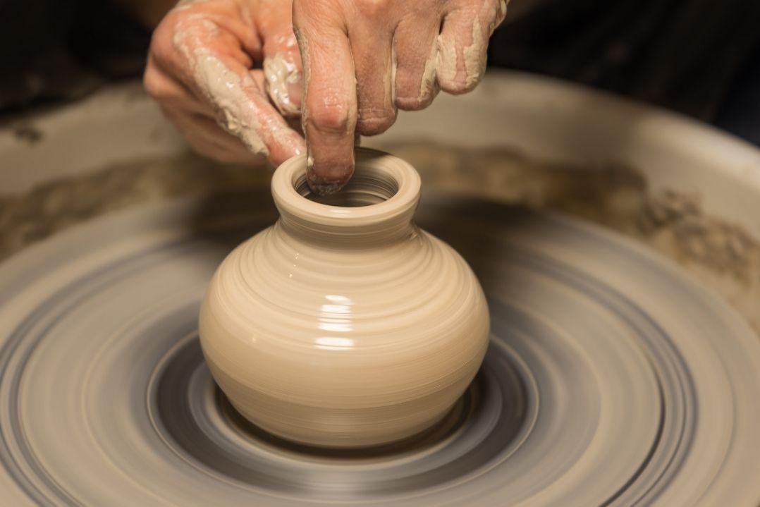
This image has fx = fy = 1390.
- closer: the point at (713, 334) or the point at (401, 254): point at (401, 254)
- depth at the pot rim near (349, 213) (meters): 0.525
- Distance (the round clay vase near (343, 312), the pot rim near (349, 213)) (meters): 0.038
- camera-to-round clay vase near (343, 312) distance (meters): 0.530
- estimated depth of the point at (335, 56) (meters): 0.526
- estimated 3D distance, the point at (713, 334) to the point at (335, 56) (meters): 0.235
